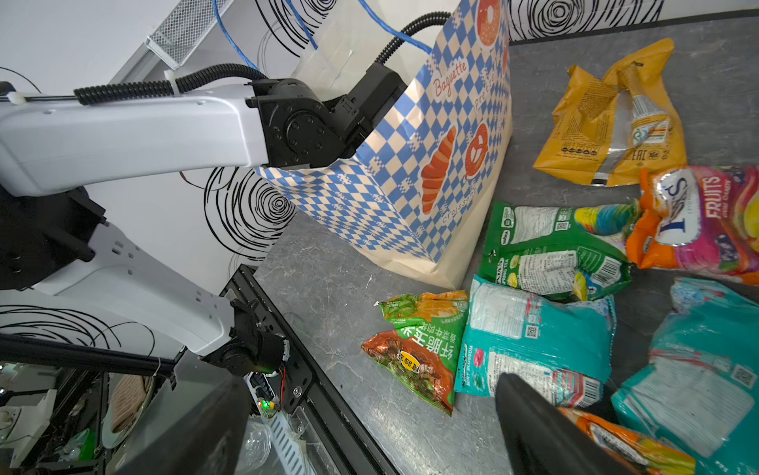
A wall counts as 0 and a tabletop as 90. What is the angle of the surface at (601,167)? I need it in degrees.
20
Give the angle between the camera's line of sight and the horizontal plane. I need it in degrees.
48
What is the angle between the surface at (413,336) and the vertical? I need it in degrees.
67
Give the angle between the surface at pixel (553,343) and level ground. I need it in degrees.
10
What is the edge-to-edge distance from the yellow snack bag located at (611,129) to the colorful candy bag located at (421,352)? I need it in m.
0.181
